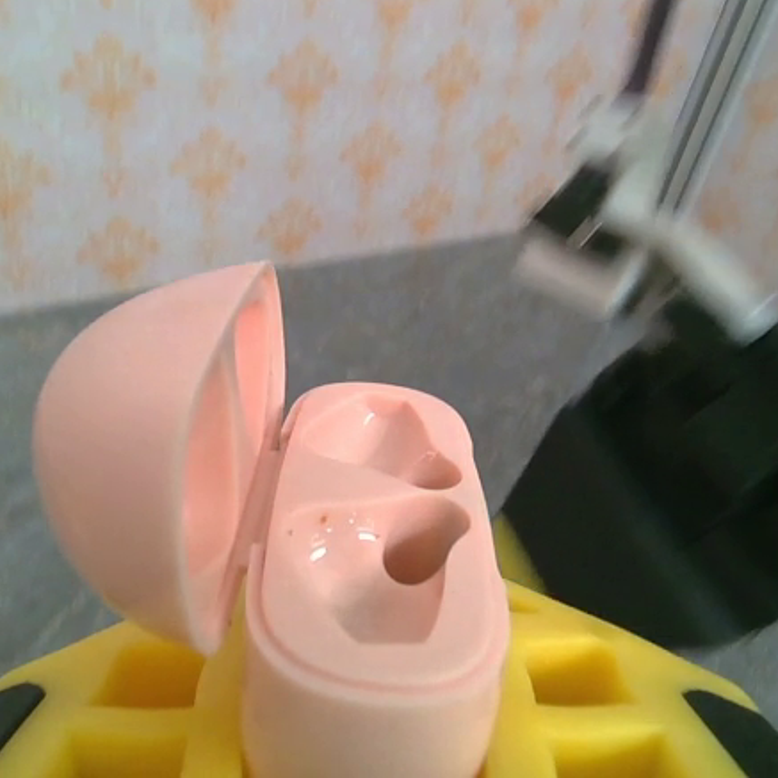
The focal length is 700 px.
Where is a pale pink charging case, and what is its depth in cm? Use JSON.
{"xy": [346, 510], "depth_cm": 6.5}
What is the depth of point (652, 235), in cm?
18.3
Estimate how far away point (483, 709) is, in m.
0.050
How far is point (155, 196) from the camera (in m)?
0.513
